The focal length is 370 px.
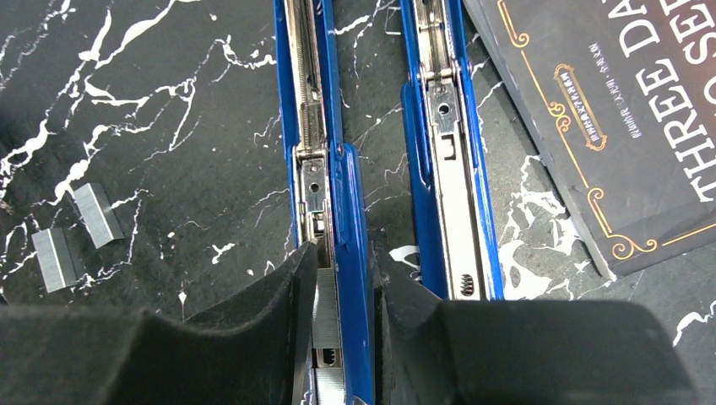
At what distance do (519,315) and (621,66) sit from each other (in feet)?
0.533

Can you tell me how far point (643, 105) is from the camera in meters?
0.148

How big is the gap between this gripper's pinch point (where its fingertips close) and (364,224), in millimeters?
30

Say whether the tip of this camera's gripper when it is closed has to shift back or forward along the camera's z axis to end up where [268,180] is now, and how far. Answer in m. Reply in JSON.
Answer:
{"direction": "forward", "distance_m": 0.039}

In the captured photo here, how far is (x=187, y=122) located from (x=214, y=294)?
0.306 feet

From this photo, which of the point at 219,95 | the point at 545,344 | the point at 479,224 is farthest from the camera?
the point at 219,95

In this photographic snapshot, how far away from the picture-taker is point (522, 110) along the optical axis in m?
0.159

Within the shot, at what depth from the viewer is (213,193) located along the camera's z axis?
194 millimetres

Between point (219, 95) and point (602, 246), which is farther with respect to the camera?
point (219, 95)

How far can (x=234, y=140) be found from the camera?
192 mm

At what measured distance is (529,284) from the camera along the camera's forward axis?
0.166 m

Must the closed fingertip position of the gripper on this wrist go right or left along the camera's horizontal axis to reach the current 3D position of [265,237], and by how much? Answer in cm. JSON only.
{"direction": "left", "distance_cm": 4.0}

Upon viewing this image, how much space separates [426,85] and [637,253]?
0.365 ft

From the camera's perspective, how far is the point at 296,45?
0.161m

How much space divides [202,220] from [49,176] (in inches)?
4.05

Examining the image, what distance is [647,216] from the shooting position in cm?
14.9

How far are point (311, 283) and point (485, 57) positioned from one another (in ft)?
0.420

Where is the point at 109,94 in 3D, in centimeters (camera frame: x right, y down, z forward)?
(-14.1, -6.3, 20.5)

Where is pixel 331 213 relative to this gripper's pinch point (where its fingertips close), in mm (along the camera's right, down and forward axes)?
(-4, -15, 7)

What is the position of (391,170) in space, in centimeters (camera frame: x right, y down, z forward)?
(1.6, -1.7, 17.7)

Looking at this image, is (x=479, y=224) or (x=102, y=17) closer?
(x=479, y=224)

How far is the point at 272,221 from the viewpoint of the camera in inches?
7.40

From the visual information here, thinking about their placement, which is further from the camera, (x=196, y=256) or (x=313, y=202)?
(x=196, y=256)

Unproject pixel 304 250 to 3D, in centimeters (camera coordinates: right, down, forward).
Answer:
(-2.0, 1.6, 13.3)

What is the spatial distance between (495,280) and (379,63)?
113mm

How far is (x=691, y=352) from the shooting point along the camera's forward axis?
15.4 cm

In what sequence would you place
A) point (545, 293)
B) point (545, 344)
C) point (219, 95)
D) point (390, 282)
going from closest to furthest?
1. point (545, 344)
2. point (390, 282)
3. point (545, 293)
4. point (219, 95)
